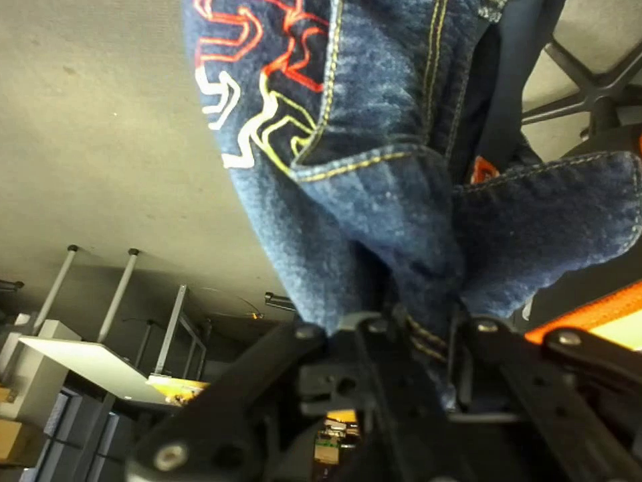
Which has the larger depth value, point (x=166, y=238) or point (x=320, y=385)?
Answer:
Point (x=166, y=238)
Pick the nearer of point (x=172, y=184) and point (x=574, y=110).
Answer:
Point (x=574, y=110)
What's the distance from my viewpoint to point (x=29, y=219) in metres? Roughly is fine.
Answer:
Roughly 3.3 m
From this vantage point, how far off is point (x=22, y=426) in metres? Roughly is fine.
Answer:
Roughly 4.2 m
